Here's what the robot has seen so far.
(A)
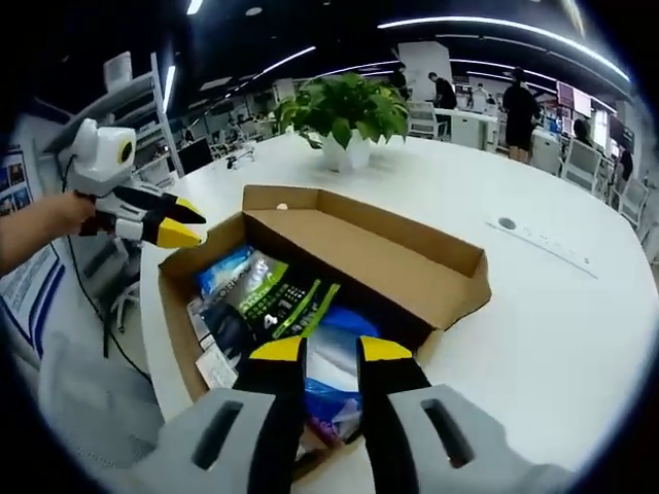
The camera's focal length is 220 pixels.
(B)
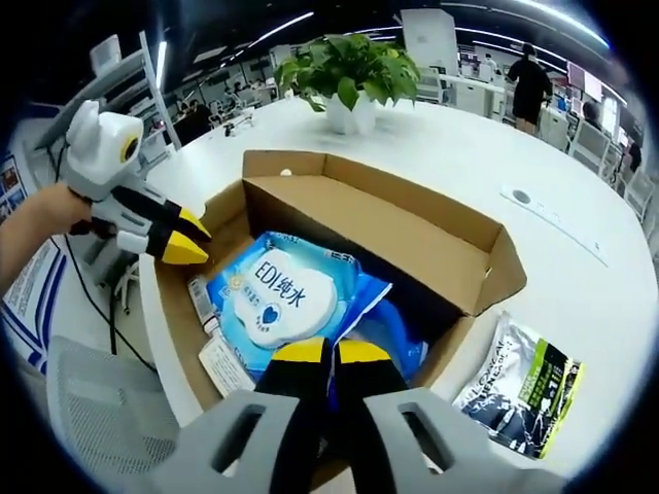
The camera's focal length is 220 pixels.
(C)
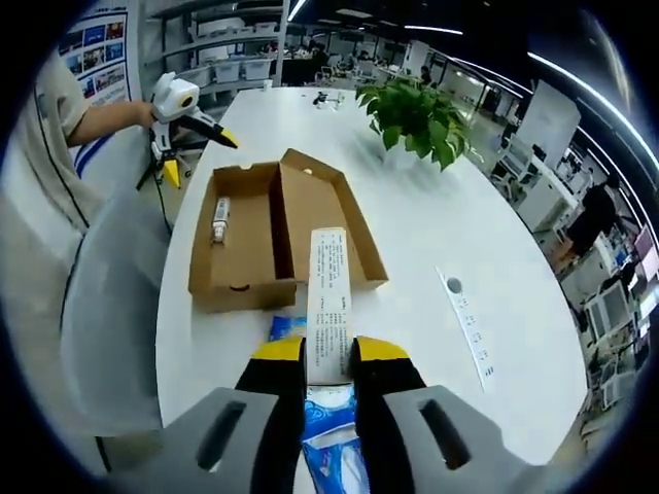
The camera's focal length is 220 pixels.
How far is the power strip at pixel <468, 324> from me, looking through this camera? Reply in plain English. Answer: The camera is separated from the power strip at pixel <468, 324> by 35.4 centimeters.
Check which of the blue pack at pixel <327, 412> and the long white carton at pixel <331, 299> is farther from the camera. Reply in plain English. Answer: Between the blue pack at pixel <327, 412> and the long white carton at pixel <331, 299>, the one lying at greater depth is the blue pack.
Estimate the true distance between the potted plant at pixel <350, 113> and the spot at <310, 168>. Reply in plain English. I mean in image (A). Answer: The spot at <310, 168> lies at a distance from the potted plant at pixel <350, 113> of about 26.5 centimeters.
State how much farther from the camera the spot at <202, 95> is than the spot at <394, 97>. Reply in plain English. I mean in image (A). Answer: The depth of the spot at <202, 95> exceeds that of the spot at <394, 97> by 397.4 centimeters.
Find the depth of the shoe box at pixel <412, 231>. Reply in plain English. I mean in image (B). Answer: The z-distance from the camera to the shoe box at pixel <412, 231> is 20.9 centimeters.
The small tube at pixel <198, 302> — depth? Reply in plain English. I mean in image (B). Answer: The z-distance from the camera to the small tube at pixel <198, 302> is 20.8 centimeters.
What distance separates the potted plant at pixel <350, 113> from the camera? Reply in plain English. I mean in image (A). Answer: The z-distance from the camera to the potted plant at pixel <350, 113> is 47.0 centimeters.
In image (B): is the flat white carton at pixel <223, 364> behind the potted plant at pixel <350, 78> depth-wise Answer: no
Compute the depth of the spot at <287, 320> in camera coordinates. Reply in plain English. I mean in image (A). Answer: Judging by eye, the spot at <287, 320> is 18.0 centimeters from the camera.
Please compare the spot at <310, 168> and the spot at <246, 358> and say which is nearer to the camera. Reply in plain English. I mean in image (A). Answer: Between the spot at <310, 168> and the spot at <246, 358>, the one more in the foreground is the spot at <246, 358>.
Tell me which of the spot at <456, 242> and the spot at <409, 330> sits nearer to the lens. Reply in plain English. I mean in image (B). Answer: Comparing the spot at <456, 242> and the spot at <409, 330>, the smaller distance from the camera belongs to the spot at <409, 330>.
